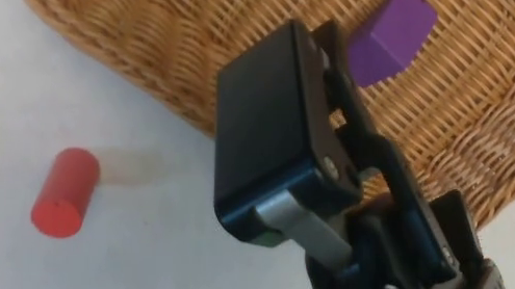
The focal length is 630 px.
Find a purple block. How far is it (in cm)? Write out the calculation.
Pixel: (385, 45)
Opposite edges: (369, 20), (410, 60)
Span in pixels = sqrt((410 - 369)**2 + (60 - 20)**2) = 57 px
True span ~ 3.1 cm
Distance from the camera = focal length * true span / span in pixels = 630 * 3.1 / 57 = 34.3 cm
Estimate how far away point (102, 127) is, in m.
0.41
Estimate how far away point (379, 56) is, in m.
0.34
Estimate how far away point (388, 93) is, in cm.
38.5
